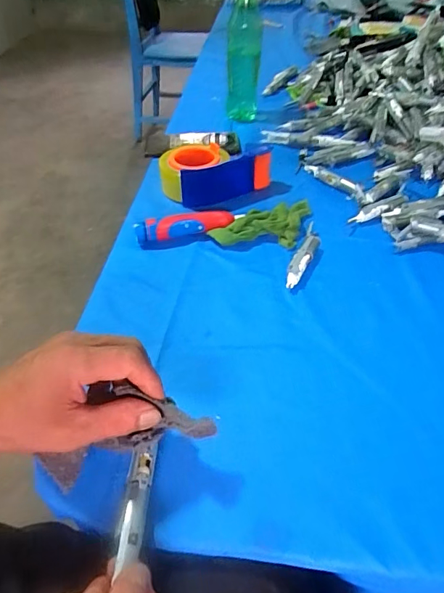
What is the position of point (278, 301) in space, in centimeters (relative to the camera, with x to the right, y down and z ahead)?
(6.3, 0.5, 48.9)

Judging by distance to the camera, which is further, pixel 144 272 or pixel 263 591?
pixel 144 272

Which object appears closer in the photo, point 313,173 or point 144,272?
point 144,272

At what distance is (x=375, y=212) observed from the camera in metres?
0.592

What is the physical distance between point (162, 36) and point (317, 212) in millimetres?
1748

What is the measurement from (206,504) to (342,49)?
90.4cm

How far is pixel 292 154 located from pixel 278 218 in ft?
0.693

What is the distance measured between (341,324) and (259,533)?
0.227 metres

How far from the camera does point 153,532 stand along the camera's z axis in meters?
0.326

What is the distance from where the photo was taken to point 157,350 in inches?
17.47

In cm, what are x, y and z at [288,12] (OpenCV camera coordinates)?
(22.5, -95.9, 140.6)

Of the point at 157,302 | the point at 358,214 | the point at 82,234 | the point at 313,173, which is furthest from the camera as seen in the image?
the point at 82,234

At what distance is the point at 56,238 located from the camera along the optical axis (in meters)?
1.561

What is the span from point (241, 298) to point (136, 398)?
7.95 inches

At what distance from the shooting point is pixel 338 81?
2.727 ft

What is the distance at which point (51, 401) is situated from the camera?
0.962 feet

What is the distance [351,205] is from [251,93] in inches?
13.62

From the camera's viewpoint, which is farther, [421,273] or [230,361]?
[421,273]

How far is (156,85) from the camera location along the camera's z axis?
193.7cm

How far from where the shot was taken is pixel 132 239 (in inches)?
21.67

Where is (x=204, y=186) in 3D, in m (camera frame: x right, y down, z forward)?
(-0.024, -0.157, 0.603)

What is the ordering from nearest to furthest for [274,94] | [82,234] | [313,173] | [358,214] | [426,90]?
[358,214] < [313,173] < [426,90] < [274,94] < [82,234]

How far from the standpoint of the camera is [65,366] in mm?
294
